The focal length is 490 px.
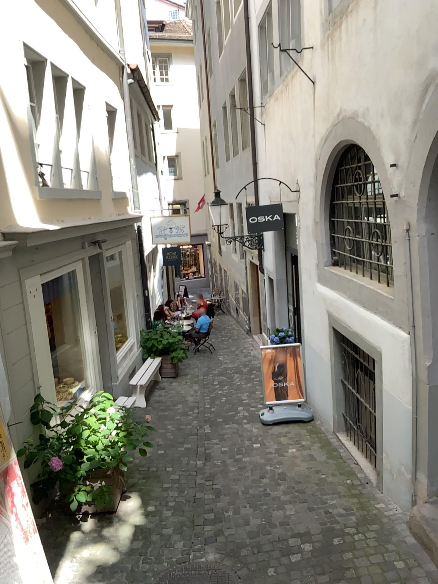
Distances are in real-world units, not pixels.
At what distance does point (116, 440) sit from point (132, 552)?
1.04 metres

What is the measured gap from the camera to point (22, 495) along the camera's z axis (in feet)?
8.85

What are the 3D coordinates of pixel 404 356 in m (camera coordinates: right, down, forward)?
(1.60, 0.57, 4.26)

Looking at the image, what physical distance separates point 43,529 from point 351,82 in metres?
5.13

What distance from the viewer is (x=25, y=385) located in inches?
190

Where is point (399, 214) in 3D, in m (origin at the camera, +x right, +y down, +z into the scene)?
(1.46, -0.62, 3.98)

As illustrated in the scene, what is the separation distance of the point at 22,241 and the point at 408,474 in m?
4.23

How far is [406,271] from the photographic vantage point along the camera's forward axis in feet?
13.4

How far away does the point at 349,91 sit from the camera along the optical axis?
468 cm

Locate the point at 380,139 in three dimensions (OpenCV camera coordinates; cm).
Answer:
(135, -126, 408)

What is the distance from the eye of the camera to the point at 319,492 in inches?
196

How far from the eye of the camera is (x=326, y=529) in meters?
4.38

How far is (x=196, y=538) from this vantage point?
14.8 ft

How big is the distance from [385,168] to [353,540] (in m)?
3.15

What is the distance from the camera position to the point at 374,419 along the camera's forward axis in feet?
16.0

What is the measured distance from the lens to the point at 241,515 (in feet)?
15.6
